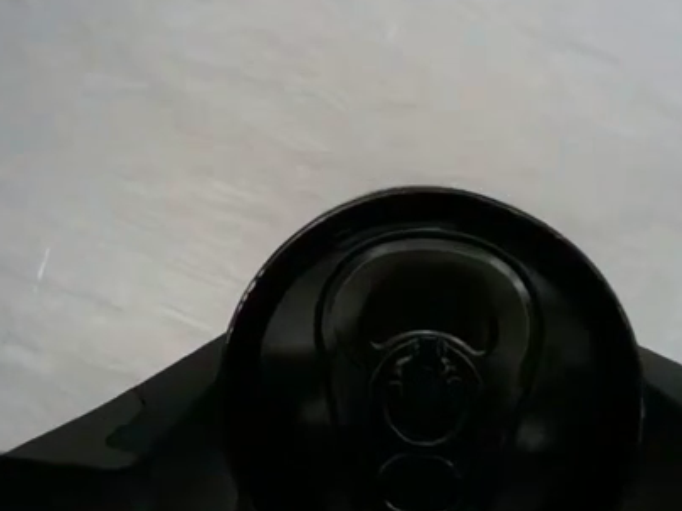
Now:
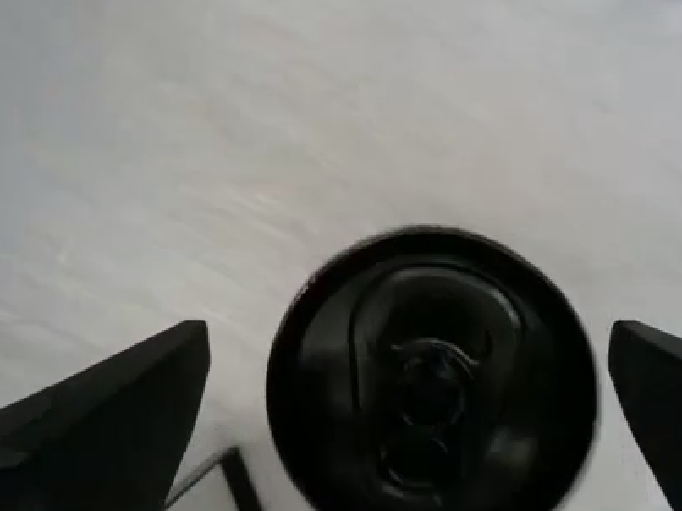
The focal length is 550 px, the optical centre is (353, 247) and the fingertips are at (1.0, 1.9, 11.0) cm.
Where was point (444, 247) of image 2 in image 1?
[424, 212]
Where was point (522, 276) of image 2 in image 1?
[526, 238]
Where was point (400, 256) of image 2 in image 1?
[371, 228]
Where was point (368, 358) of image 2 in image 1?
[344, 361]
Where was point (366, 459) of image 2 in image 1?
[354, 488]
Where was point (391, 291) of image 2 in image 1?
[365, 274]
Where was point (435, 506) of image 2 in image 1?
out of view
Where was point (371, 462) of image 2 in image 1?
[360, 492]
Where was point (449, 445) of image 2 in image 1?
[459, 465]
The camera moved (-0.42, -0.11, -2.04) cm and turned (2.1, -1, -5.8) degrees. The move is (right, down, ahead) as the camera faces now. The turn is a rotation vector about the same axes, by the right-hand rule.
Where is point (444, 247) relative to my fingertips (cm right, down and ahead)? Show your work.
In image 1: (424, 212)
Lens distortion: small
Corrected for the turn = (424, 212) rotated by (-2.1, 1, 5.8) degrees = (436, 240)
Shift in x = 436 - 444 = -8 px, too small to triangulate
Depth by eye ~ 9.2 cm
Right of the camera = (x - centre x) * depth / focal length = (444 - 353) * 9.2 / 550 = 1.5 cm
Down from the camera = (y - centre y) * depth / focal length = (247 - 247) * 9.2 / 550 = 0.0 cm
Offset = (right, down, depth) - fingertips = (1.5, 0.0, 9.2) - (1.0, 1.9, 11.0) = (0.5, -1.9, -1.8) cm
Between the fingers? no
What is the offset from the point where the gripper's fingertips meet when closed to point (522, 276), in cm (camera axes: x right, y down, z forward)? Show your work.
In image 1: (526, 238)
Lens distortion: small
Corrected for the turn = (526, 238) rotated by (-2.1, 1, 5.8) degrees = (536, 276)
Shift in x = 536 - 522 = 14 px
Pixels from centre = 536 - 353 = 183 px
Depth = (focal length * move right - pixels from centre * move ahead) / shift = (550 * (-0.42) - 183 * (-2.04)) / 14 = (-231 - (-373.32)) / 14 = 142.32 / 14 = 10.2 cm
Right of the camera = (x - centre x) * depth / focal length = (522 - 353) * 10.2 / 550 = 3.1 cm
Down from the camera = (y - centre y) * depth / focal length = (276 - 247) * 10.2 / 550 = 0.5 cm
Offset = (right, down, depth) - fingertips = (3.1, 0.5, 10.2) - (1.0, 1.9, 11.0) = (2.1, -1.4, -0.8) cm
Between the fingers? maybe
